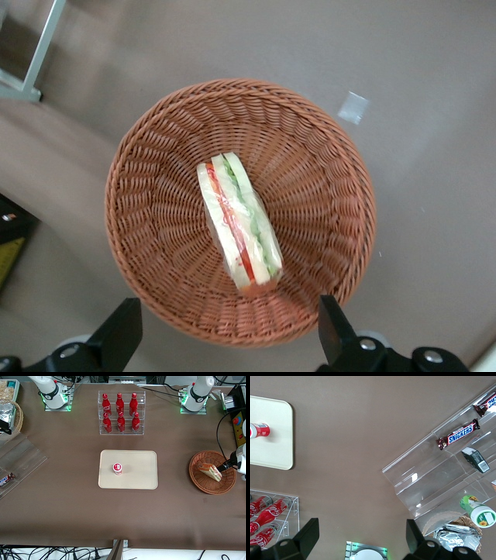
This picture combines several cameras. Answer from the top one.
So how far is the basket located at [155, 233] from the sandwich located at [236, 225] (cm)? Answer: 15.0 centimeters.
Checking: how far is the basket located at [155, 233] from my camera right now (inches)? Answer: 15.0 inches.
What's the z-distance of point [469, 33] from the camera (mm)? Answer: 318 millimeters.
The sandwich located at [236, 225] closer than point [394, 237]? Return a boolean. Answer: True
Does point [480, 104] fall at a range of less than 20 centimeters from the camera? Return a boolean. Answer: False
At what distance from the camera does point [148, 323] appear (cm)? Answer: 41.6 centimeters.
